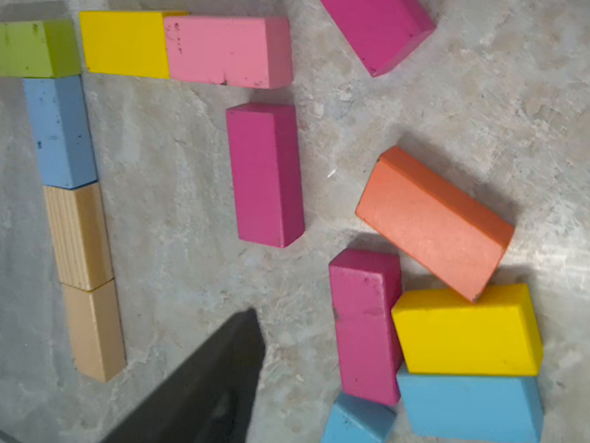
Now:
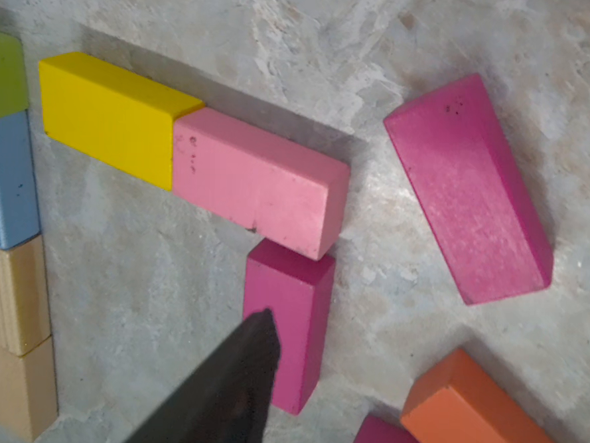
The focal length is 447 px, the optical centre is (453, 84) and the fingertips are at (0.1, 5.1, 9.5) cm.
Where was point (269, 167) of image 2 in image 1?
[225, 22]
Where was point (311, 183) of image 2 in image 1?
[253, 21]
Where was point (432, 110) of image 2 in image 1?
out of view
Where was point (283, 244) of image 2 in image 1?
[246, 85]
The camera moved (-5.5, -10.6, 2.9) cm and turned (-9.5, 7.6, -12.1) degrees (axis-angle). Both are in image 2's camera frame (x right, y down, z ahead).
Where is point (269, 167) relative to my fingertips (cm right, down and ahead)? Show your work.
In image 1: (225, 22)
Lens distortion: small
Without the rotation = (225, 22) rotated by (9.5, -7.6, 12.1) degrees = (160, -125)
Parallax in y = -125 - 167 = -292 px
Pixels from centre = -125 - 84 = -209 px
Depth = (focal length * move down - pixels from centre * move ahead) / parallax = (447 * (-10.6) - (-209) * 2.9) / (-292) = (-4738.2 - (-606.1)) / (-292) = -4132.1 / (-292) = 14.2 cm
Right of the camera = (x - centre x) * depth / focal length = (269 - 453) * 14.2 / 447 = -5.8 cm
Down from the camera = (y - centre y) * depth / focal length = (167 - 84) * 14.2 / 447 = 2.6 cm
From the fingertips = (right, down, depth) - fingertips = (-5.8, 2.6, 14.2) - (0.1, 5.1, 9.5) = (-5.9, -2.5, 4.7) cm
Would the fingertips close on that exact spot? no
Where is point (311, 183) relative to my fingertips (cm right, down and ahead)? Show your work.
In image 1: (253, 21)
Lens distortion: small
Without the rotation = (253, 21) rotated by (9.5, -7.6, 12.1) degrees = (194, -117)
Parallax in y = -117 - 183 = -300 px
Pixels from centre = -117 - 84 = -201 px
Depth = (focal length * move down - pixels from centre * move ahead) / parallax = (447 * (-10.6) - (-201) * 2.9) / (-300) = (-4738.2 - (-582.9)) / (-300) = -4155.3 / (-300) = 13.9 cm
Right of the camera ≈ -4.4 cm
Down from the camera ≈ 2.9 cm
From the fingertips = (right, down, depth) - fingertips = (-4.4, 2.9, 13.9) - (0.1, 5.1, 9.5) = (-4.5, -2.2, 4.4) cm
Would the fingertips close on that exact spot? no
